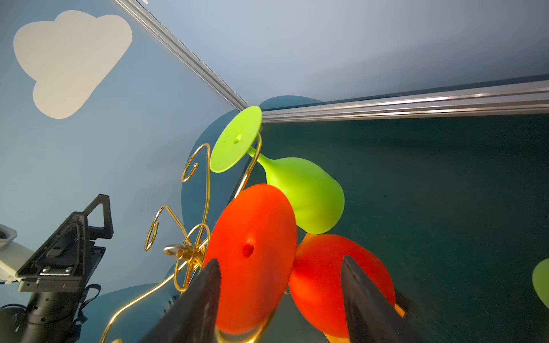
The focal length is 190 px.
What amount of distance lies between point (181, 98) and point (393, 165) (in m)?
0.668

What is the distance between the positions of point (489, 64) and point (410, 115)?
0.394ft

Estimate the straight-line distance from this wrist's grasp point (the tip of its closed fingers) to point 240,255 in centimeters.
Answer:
3.0

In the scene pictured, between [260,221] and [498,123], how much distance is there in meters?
0.462

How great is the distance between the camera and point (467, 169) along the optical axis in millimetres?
334

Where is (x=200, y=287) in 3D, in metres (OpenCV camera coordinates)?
(-0.029, 0.046, 0.073)

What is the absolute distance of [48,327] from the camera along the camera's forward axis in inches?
10.66

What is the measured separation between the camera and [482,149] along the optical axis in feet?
1.092

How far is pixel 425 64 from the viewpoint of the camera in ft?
1.121

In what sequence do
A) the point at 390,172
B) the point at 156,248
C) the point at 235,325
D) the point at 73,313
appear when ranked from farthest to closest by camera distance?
the point at 156,248, the point at 390,172, the point at 73,313, the point at 235,325

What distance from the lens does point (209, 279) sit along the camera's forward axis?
0.081 m

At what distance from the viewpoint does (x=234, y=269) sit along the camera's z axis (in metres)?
0.114

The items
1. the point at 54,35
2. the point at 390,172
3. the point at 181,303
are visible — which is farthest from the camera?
the point at 54,35

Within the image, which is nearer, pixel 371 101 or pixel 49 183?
pixel 371 101

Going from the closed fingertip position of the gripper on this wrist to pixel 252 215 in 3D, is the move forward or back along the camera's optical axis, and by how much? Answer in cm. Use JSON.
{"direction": "forward", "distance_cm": 3.1}

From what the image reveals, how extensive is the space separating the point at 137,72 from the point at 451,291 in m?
0.855

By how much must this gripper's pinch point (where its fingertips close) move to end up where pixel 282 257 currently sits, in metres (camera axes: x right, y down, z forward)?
(0.004, -0.002, 0.005)

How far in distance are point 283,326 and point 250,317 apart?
41.9cm

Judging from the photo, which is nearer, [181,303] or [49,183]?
[181,303]

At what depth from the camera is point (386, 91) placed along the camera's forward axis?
0.426 meters

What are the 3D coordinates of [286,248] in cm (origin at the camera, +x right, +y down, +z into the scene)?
(0.5, 4.5, 10.1)

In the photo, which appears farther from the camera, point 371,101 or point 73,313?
point 371,101

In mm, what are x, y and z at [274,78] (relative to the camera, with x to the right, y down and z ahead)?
(-4, -213, 561)

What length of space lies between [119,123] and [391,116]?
0.725 m

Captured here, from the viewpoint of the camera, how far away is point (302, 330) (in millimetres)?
387

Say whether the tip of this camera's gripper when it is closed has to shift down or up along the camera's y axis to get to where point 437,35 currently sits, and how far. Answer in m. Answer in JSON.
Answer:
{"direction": "up", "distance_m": 0.225}

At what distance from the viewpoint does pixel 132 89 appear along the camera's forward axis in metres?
0.581
